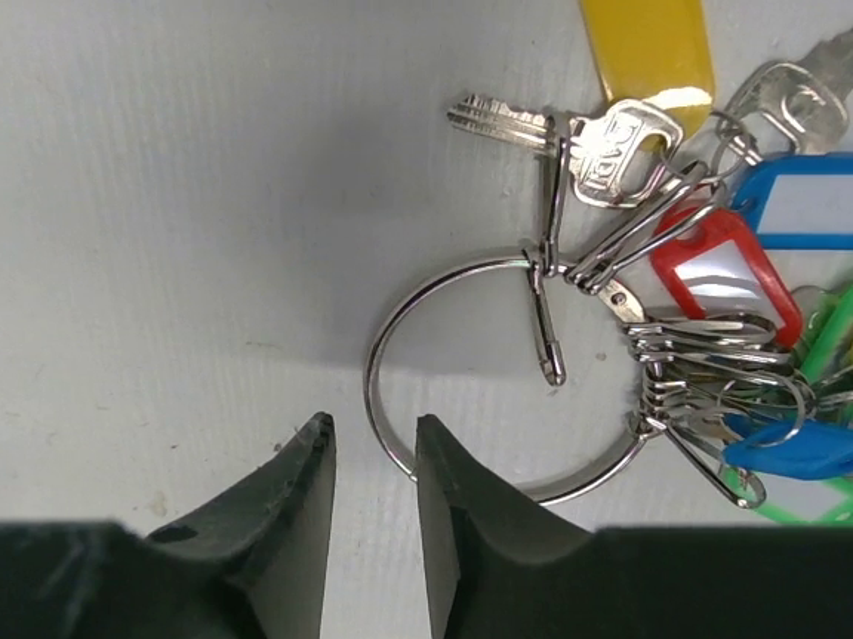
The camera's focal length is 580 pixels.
For the fingertips to be even with the red-tagged key at (716,269), the arm must advance 3 centimetres.
For the fingertips to be even with the long yellow tag at (650,45), the arm must advance 5 centimetres.
For the fingertips to be even with the silver key blade at (476,114), the arm must advance 5 centimetres.
The lateral offset of the red-tagged key at (716,269) from the gripper fingertips is 9 centimetres right.
